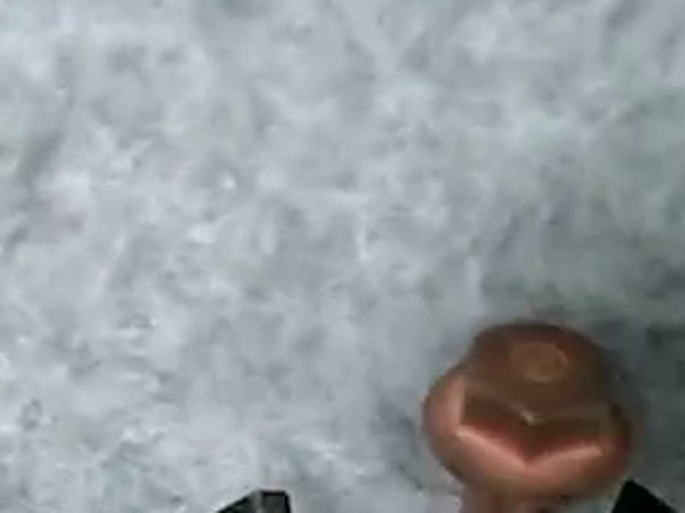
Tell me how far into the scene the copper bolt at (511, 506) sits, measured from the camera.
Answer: around 12.3 cm
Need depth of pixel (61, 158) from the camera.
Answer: around 11.4 cm
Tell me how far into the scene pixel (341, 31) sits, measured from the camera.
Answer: around 10.4 cm
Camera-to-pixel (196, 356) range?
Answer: around 12.4 cm
